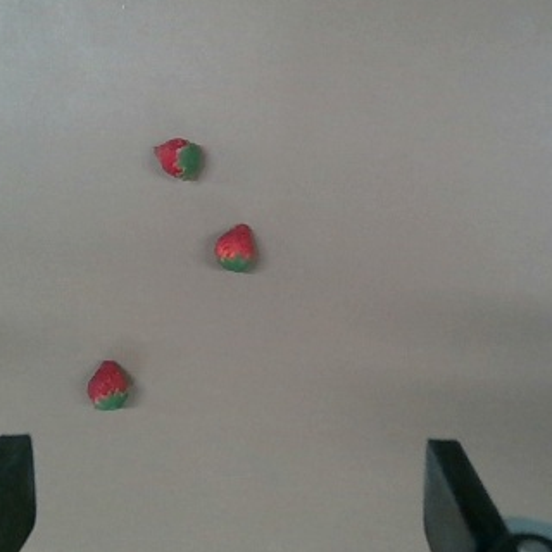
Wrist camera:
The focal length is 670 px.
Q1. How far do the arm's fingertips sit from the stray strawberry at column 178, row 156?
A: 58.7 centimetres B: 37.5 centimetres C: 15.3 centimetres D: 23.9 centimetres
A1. B: 37.5 centimetres

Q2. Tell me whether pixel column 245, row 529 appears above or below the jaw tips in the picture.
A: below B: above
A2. A: below

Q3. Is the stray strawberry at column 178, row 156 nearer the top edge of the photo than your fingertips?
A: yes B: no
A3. A: yes

